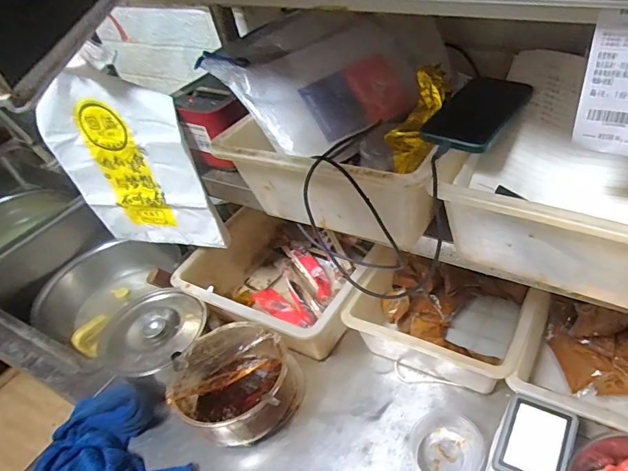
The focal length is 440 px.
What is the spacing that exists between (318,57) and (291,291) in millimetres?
428

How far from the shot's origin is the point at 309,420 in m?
0.701

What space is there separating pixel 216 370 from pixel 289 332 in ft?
0.426

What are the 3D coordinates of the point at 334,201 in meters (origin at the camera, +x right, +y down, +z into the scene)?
(0.028, -0.038, 0.523)

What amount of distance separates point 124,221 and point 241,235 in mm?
203

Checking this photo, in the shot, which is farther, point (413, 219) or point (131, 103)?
point (131, 103)

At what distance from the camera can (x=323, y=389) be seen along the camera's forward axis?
29.13 inches

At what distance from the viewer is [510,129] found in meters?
0.484

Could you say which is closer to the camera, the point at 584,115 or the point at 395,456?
the point at 584,115

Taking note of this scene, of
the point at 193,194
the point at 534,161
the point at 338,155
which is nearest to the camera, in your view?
the point at 534,161

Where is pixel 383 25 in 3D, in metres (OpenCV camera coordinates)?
(0.104, -0.298, 0.638)

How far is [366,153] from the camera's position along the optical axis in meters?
0.579

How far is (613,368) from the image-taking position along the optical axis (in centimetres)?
60.8

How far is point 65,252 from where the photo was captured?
1.365 meters

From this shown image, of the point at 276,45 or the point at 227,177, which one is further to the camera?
the point at 227,177

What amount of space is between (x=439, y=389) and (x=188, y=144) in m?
0.549

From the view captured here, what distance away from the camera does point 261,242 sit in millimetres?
990

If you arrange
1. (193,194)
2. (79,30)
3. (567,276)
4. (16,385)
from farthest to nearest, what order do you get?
1. (16,385)
2. (193,194)
3. (567,276)
4. (79,30)

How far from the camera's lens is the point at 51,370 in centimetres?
92.2

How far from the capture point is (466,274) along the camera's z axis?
790mm

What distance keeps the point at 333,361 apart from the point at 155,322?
307mm

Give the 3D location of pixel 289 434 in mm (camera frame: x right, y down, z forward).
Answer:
(-35, 315, 696)

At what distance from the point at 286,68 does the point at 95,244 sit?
39.43 inches
